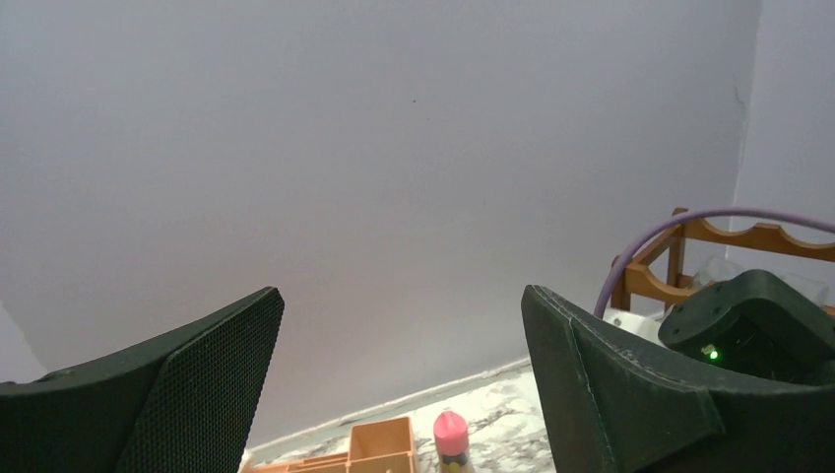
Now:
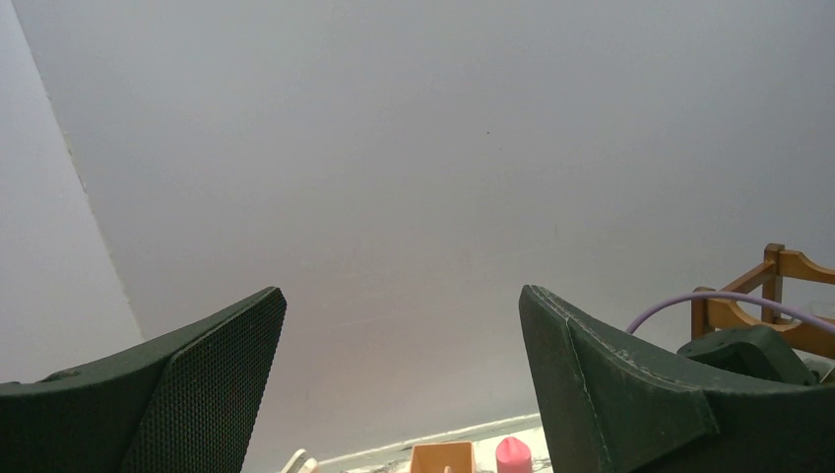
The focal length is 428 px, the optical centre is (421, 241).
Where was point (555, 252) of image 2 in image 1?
[485, 223]
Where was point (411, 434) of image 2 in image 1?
[348, 409]
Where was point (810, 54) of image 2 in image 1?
[715, 27]
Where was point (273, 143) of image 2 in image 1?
[171, 115]
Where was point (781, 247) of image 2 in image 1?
[685, 211]
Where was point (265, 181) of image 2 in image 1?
[165, 159]
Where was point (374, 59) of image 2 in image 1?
[285, 18]
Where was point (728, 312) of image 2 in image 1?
[643, 280]
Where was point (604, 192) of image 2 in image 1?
[531, 162]
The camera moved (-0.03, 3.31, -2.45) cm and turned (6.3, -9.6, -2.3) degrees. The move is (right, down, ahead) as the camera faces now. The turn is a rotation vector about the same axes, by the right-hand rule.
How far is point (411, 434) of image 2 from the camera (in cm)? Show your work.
In image 1: (348, 409)
Lens distortion: small
Without the rotation = (348, 409) rotated by (-6.3, 9.6, 2.3) degrees = (411, 461)
Parallax in y = 461 - 434 = 27 px
Pixels from centre = 461 - 241 = 220 px
Depth = (focal length · move down - pixels from centre · move ahead) / parallax = (428 · 3.31 - 220 · (-2.45)) / 27 = (1416.68 - (-539)) / 27 = 1955.68 / 27 = 72.4 cm
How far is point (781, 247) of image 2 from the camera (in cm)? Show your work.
In image 1: (685, 211)
Lens distortion: small
Without the rotation = (685, 211) rotated by (-6.3, 9.6, 2.3) degrees = (797, 271)
Parallax in y = 271 - 247 = 24 px
Pixels from centre = 271 - 241 = 30 px
Depth = (focal length · move down - pixels from centre · move ahead) / parallax = (428 · 3.31 - 30 · (-2.45)) / 24 = (1416.68 - (-73.5)) / 24 = 1490.18 / 24 = 62.1 cm
